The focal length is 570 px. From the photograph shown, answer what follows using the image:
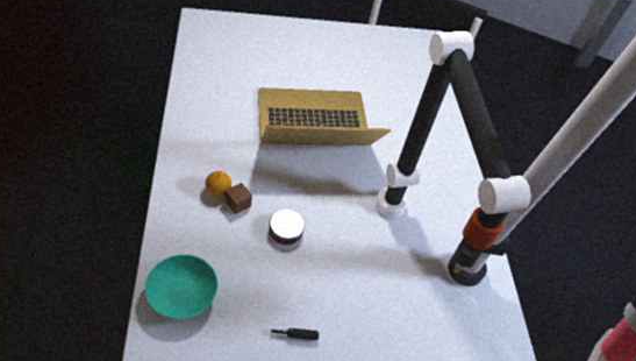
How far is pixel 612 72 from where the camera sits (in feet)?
2.761

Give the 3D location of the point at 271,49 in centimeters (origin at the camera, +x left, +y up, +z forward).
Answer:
(15.0, 41.9, 183.4)

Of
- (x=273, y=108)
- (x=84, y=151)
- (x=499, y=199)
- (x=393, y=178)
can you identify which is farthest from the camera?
(x=84, y=151)

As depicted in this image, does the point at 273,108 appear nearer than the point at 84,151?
Yes

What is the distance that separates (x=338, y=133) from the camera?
1459mm

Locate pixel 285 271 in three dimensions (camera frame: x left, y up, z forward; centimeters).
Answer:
(7.7, -21.5, 135.1)

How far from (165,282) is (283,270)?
26.8cm

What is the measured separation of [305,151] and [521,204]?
0.737m

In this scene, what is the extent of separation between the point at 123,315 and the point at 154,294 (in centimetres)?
91.7

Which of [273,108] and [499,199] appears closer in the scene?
[499,199]

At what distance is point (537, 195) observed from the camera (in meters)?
1.089

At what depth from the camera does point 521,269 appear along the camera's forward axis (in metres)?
2.436

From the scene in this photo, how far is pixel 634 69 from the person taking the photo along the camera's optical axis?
806mm

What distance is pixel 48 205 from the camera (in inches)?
90.51

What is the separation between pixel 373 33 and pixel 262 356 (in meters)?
1.191

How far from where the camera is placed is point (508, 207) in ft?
3.163

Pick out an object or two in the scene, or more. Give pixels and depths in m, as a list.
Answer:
- block (238,198): 1.401 m
- can (286,227): 1.385 m
- bowl (181,285): 1.287 m
- screwdriver (299,333): 1.242 m

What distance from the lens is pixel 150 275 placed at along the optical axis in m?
1.256
